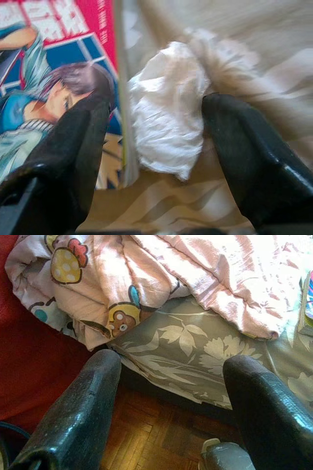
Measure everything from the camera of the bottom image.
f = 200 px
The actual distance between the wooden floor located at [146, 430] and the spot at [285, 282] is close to 0.564 metres.
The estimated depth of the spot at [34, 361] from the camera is 0.479 metres.
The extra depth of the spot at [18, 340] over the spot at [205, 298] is 0.092 metres.
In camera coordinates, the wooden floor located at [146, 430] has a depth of 0.666 metres.
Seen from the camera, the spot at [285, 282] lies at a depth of 0.346 metres.
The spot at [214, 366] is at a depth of 0.365 metres.
